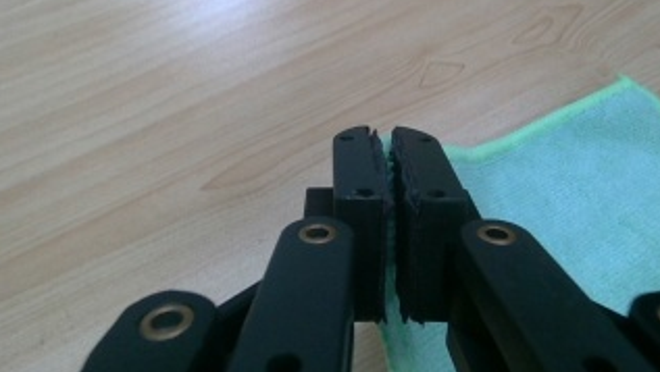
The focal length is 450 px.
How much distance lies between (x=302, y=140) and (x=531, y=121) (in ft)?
0.400

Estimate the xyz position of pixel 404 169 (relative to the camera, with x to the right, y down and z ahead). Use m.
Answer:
(0.017, -0.004, 0.099)

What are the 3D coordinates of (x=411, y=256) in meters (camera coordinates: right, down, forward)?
(0.016, 0.014, 0.087)

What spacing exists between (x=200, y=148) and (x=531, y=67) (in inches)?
7.40

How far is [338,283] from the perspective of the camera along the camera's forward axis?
6.7cm

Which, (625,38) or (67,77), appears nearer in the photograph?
(67,77)

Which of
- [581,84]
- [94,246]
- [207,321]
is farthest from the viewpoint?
[581,84]

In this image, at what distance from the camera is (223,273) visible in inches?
7.72

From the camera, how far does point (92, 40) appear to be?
10.05 inches

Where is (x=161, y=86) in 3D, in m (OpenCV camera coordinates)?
(-0.089, -0.053, 0.241)

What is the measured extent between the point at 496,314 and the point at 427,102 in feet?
0.620

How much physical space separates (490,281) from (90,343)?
17.2 centimetres

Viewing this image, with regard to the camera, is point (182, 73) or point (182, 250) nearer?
point (182, 250)

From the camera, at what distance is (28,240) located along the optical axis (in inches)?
7.96

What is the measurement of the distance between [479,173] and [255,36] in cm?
14.7

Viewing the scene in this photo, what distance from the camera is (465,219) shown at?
0.276 feet

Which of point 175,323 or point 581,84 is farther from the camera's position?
point 581,84

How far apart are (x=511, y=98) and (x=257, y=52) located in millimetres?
143

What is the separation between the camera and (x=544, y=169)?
0.219m

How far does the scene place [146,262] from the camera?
0.198m

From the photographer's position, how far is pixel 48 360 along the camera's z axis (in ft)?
0.591

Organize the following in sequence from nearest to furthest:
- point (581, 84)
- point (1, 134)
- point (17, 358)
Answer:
point (17, 358), point (1, 134), point (581, 84)

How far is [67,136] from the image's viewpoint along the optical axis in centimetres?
22.6
